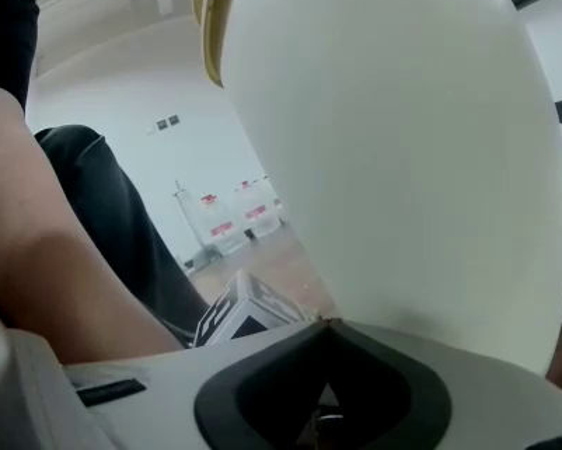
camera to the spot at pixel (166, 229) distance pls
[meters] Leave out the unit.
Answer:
2.097
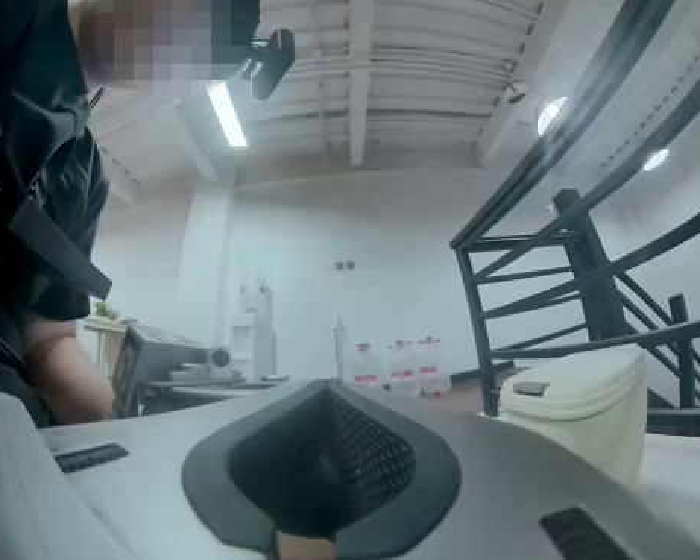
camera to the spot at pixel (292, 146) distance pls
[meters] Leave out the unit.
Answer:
2.968
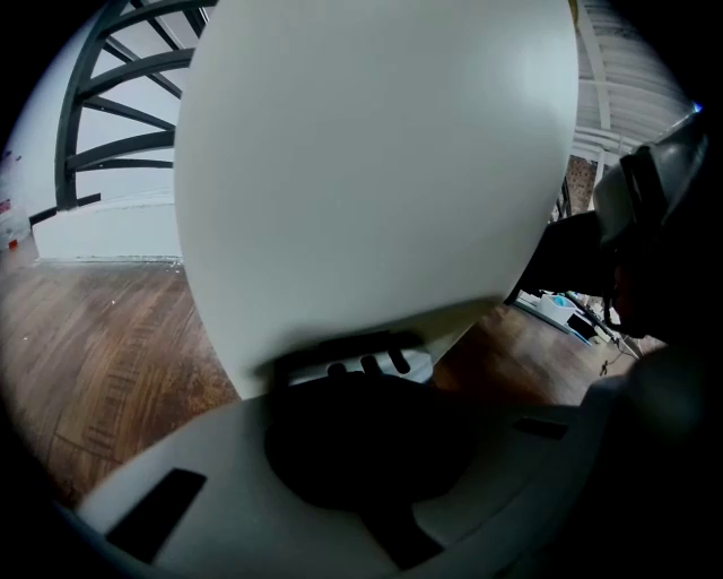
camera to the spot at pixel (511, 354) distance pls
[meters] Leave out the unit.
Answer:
0.219
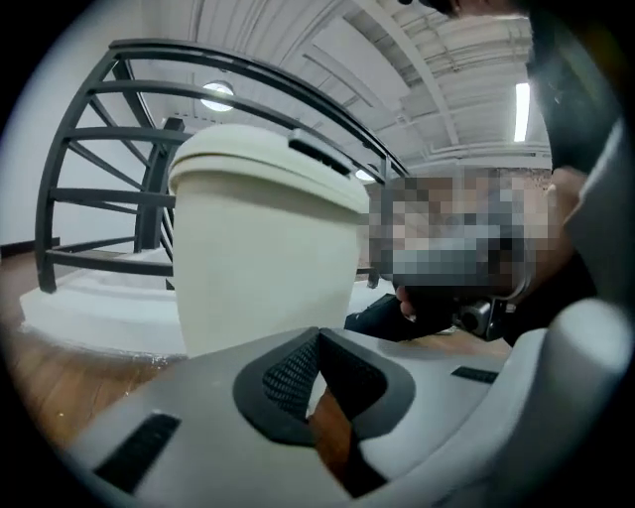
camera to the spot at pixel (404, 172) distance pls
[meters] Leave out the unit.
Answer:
0.979
